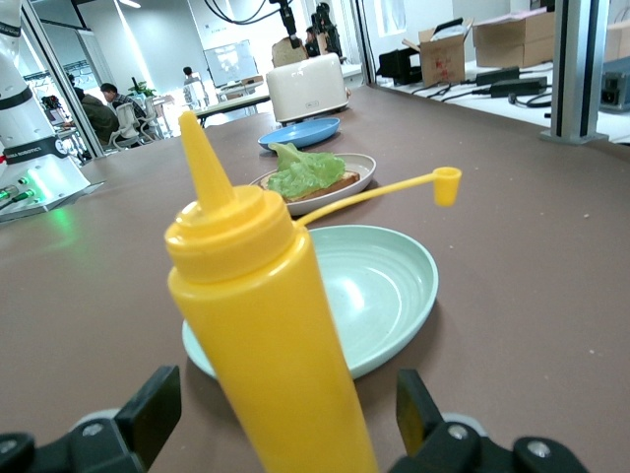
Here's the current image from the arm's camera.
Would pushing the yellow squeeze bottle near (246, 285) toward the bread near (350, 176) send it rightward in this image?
yes

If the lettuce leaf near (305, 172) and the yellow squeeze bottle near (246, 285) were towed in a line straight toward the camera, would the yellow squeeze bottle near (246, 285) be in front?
yes

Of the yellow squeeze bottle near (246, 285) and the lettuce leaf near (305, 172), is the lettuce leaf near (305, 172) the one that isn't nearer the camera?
yes

